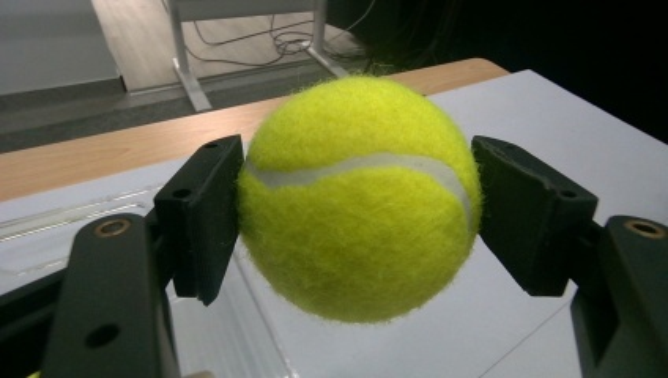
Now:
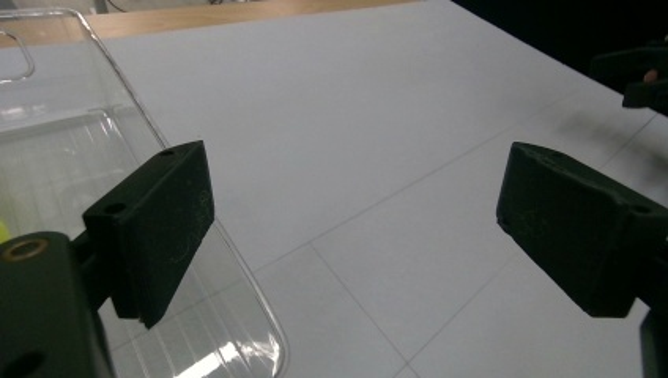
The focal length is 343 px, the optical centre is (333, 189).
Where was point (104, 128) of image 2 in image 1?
hidden
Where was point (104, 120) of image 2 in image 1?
hidden
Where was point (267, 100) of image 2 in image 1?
hidden
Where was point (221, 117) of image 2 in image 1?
hidden
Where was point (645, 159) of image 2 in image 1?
out of view
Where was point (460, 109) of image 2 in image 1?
hidden
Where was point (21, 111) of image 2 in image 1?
hidden
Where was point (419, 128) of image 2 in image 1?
hidden
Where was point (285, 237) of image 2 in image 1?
out of view
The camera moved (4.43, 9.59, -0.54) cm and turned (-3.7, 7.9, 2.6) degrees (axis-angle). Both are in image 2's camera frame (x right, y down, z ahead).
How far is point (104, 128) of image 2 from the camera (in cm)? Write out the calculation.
Match in image 1: hidden, so can't triangulate
Estimated depth ≈ 24.9 cm
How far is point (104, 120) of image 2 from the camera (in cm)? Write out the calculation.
Match in image 1: hidden, so can't triangulate
Estimated depth ≈ 25.4 cm
